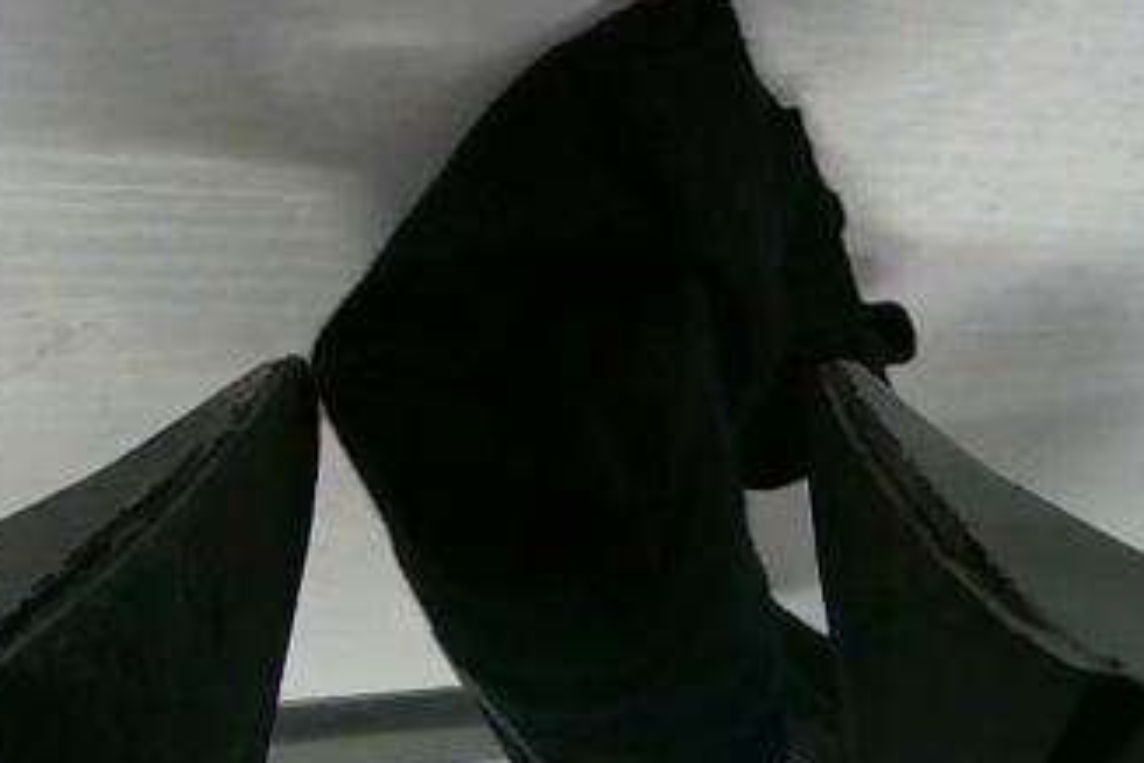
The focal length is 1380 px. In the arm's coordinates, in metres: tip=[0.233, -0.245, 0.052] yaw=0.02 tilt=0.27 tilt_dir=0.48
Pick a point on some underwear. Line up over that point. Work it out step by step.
Underwear: pixel (585, 320)
Spot straight below the gripper: (565, 384)
Error right in the picture ≈ 0.004 m
Error up in the picture ≈ 0.003 m
Picture right, in the arm's axes = (cos(yaw), sin(yaw)) = (cos(0.02), sin(0.02)) = (1.000, 0.020)
Picture up, in the arm's axes = (-sin(yaw), cos(yaw)) = (-0.020, 1.000)
Move = error right * picture right + error up * picture up = 0.004 * (1.000, 0.020) + 0.003 * (-0.020, 1.000) = (0.004, 0.003) m
Target = tip + move = (0.233, -0.245) + (0.004, 0.003) = (0.237, -0.242) m
Length of the move = sqrt(0.004^2 + 0.003^2) = 0.005 m
Already lined up (within 0.02 m)? 0.005 < 0.02, so yes
